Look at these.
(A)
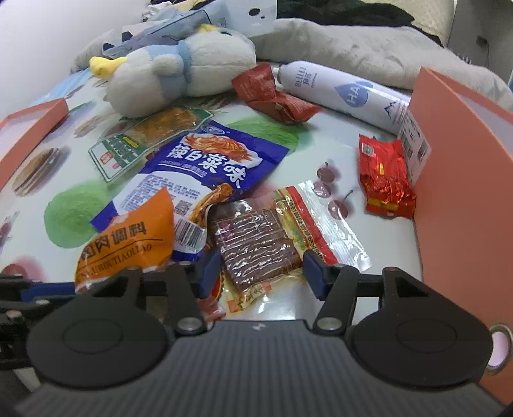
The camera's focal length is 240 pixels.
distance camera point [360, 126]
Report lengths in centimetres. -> Roughly 29.6 centimetres.
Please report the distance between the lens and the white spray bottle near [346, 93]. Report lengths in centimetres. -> Roughly 28.2 centimetres from the viewpoint.
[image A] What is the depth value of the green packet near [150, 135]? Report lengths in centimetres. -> It's roughly 25.4 centimetres from the lens.
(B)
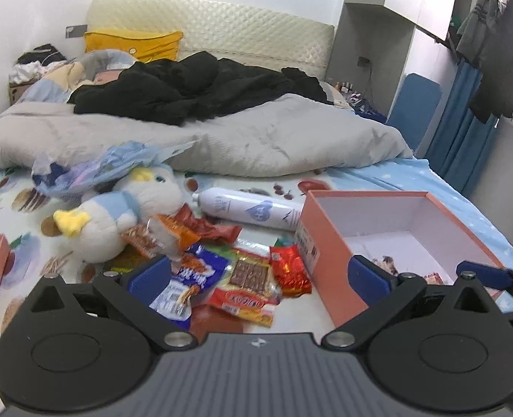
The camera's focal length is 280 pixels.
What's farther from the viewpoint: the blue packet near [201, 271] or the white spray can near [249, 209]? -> The white spray can is further.
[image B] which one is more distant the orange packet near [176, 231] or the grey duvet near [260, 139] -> I think the grey duvet.
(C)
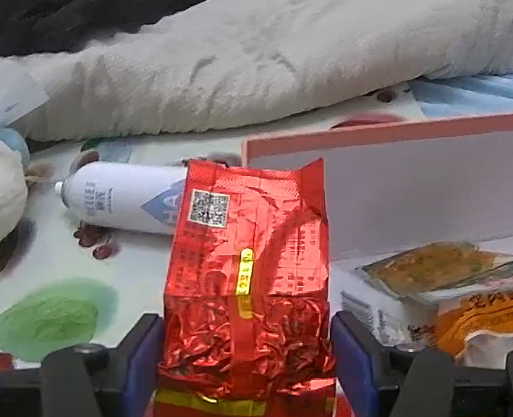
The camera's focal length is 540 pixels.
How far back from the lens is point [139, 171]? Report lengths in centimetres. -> Maybe 45.2 centimetres.
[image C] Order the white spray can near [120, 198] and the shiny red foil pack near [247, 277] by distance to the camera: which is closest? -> The shiny red foil pack is nearer.
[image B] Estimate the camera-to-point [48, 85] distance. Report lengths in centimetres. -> Estimated at 86.4 centimetres.
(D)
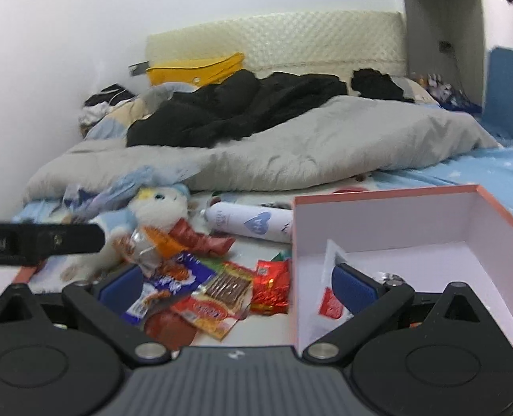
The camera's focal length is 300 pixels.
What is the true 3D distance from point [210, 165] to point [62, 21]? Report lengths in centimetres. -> I get 177.4 centimetres.
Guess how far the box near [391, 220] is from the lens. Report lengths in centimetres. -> About 44.8 centimetres.
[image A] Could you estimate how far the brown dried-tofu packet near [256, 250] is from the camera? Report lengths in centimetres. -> Around 16.5 centimetres.
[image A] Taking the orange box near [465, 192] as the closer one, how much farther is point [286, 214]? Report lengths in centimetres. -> Around 7.6 centimetres, I think.
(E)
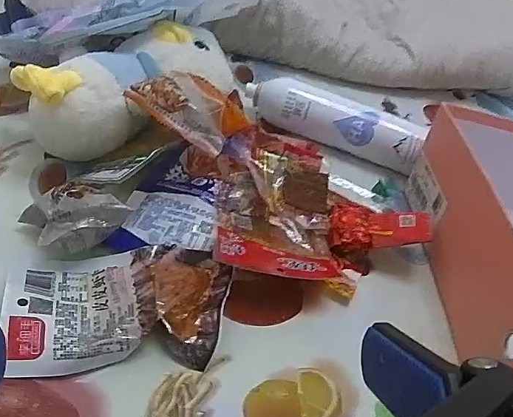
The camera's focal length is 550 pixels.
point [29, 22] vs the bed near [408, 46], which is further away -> The bed near [408, 46] is the more distant one.
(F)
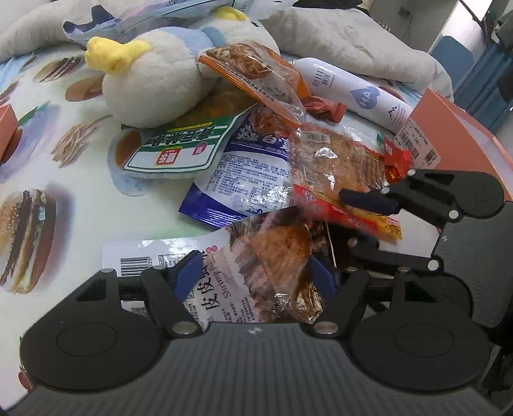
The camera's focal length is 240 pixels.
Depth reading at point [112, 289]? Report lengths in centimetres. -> Point [112, 289] sits about 7.4 centimetres away.
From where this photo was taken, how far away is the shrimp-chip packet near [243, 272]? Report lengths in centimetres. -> Roughly 14.5 centimetres from the viewpoint.
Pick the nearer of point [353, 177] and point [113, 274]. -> Point [113, 274] is in front.
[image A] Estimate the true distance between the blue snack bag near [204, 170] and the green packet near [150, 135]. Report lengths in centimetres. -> It comes to 11.1 centimetres.
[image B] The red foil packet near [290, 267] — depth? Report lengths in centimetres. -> Depth: 46.2 centimetres.
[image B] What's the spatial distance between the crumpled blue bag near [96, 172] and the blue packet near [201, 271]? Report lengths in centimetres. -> Best guess: 24.3 centimetres.
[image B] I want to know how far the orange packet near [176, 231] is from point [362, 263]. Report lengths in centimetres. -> Approximately 32.2 centimetres.
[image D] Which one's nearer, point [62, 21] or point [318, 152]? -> Point [318, 152].
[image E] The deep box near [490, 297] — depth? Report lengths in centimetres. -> 41.5 centimetres, roughly.
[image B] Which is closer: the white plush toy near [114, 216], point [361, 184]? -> The white plush toy near [114, 216] is closer.
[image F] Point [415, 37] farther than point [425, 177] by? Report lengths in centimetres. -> My estimate is 117.6 centimetres.
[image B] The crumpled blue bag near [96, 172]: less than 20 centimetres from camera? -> Nope
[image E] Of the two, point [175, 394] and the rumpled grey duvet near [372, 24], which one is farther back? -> The rumpled grey duvet near [372, 24].
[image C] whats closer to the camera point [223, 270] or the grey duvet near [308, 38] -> It looks like point [223, 270] is nearer.
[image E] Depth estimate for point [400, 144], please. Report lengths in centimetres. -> The depth is 60.2 centimetres.
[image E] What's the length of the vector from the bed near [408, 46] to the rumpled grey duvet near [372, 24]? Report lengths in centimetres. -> That's roughly 7.2 centimetres.
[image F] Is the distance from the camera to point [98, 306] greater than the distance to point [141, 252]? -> Nope
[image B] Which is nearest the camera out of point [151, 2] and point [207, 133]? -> Point [207, 133], it seems.
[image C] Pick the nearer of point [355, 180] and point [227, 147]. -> It's point [355, 180].
